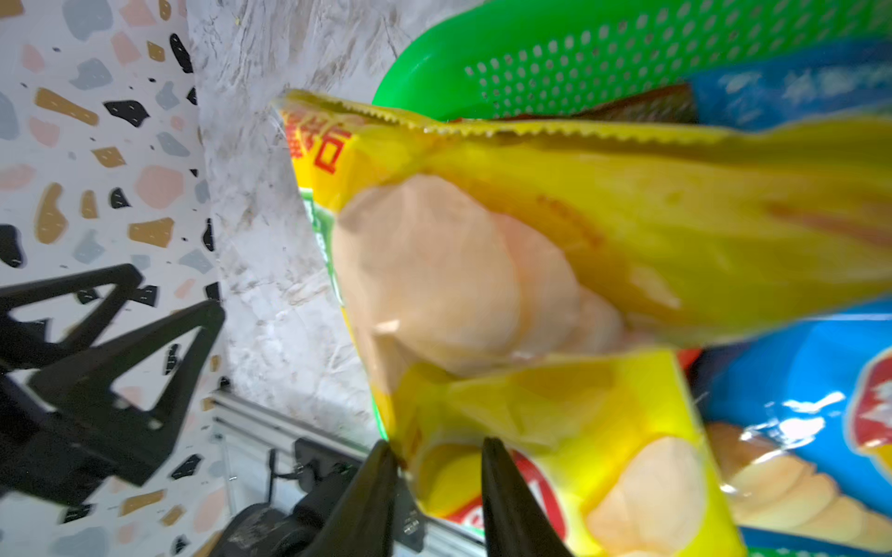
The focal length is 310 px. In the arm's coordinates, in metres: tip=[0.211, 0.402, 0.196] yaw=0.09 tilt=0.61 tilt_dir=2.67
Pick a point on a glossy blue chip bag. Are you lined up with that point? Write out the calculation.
Glossy blue chip bag: pixel (794, 393)
Going straight down, the gripper lands at: (441, 454)
Offset right in the image: about 0.105 m
Offset up in the image: about 0.005 m
Image right, in the arm's axes = (cos(yaw), sin(yaw)) = (cos(0.09), sin(0.09)) = (0.996, 0.090)
Image up, in the arm's axes = (-sin(yaw), cos(yaw)) = (-0.090, 0.996)
Move = offset right * image right + offset up * image up = 0.105 * (0.996, 0.090) + 0.005 * (-0.090, 0.996) = (0.104, 0.014) m
Goal = tip + move = (0.211, 0.402) + (0.104, 0.014) = (0.315, 0.416) m
Length of the move = sqrt(0.104^2 + 0.014^2) = 0.105 m
Lined up (within 0.02 m)? 0.105 >= 0.02, so no
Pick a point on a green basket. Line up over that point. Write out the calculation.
Green basket: pixel (521, 56)
Going straight down, the gripper lands at: (441, 454)
Offset right in the image: about -0.011 m (as if seen from straight overhead; perspective puts the point's pixel right of the landing spot)
Offset up in the image: about 0.145 m
Image right, in the arm's axes = (cos(yaw), sin(yaw)) = (cos(0.09), sin(0.09)) = (0.996, 0.090)
Image up, in the arm's axes = (-sin(yaw), cos(yaw)) = (-0.090, 0.996)
Move = offset right * image right + offset up * image up = -0.011 * (0.996, 0.090) + 0.145 * (-0.090, 0.996) = (-0.024, 0.143) m
Goal = tip + move = (0.211, 0.402) + (-0.024, 0.143) = (0.187, 0.545) m
Length of the move = sqrt((-0.024)^2 + 0.143^2) = 0.145 m
Lined up before moving (within 0.02 m)? 0.145 >= 0.02, so no
